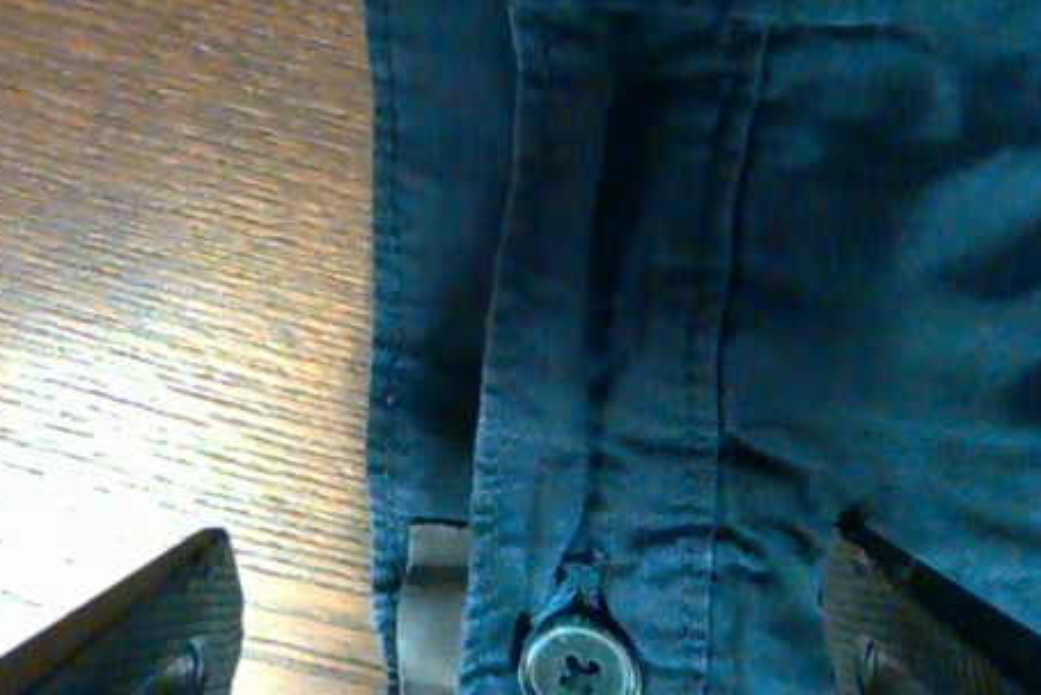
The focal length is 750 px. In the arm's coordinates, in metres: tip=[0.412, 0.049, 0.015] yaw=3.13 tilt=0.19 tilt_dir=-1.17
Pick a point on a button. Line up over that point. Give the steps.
Button: pixel (576, 666)
Where the gripper would land: (538, 509)
Gap right in the picture ≈ 0.006 m
Gap up in the picture ≈ -0.026 m
Picture right, in the arm's axes = (cos(yaw), sin(yaw)) = (cos(3.13), sin(3.13)) = (-1.000, 0.012)
Picture up, in the arm's axes = (-sin(yaw), cos(yaw)) = (-0.012, -1.000)
Move = gap right × picture right + gap up × picture up = 0.006 × (-1.000, 0.012) + (-0.026) × (-0.012, -1.000) = (-0.006, 0.026) m
Goal = tip + move = (0.412, 0.049) + (-0.006, 0.026) = (0.406, 0.075) m
Length of the move = √((-0.006)² + 0.026²) = 0.027 m
Lined up already (within 0.02 m)? 0.027 ≥ 0.02, so no
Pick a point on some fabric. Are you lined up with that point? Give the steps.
Fabric: pixel (822, 141)
Where the gripper would land: (538, 509)
Gap right in the picture ≈ 0.035 m
Gap up in the picture ≈ 0.052 m
Picture right, in the arm's axes = (cos(yaw), sin(yaw)) = (cos(3.13), sin(3.13)) = (-1.000, 0.012)
Picture up, in the arm's axes = (-sin(yaw), cos(yaw)) = (-0.012, -1.000)
Move = gap right × picture right + gap up × picture up = 0.035 × (-1.000, 0.012) + 0.052 × (-0.012, -1.000) = (-0.036, -0.052) m
Goal = tip + move = (0.412, 0.049) + (-0.036, -0.052) = (0.376, -0.003) m
Length of the move = √((-0.036)² + (-0.052)²) = 0.063 m
Lined up (within 0.02 m)? 0.063 ≥ 0.02, so no
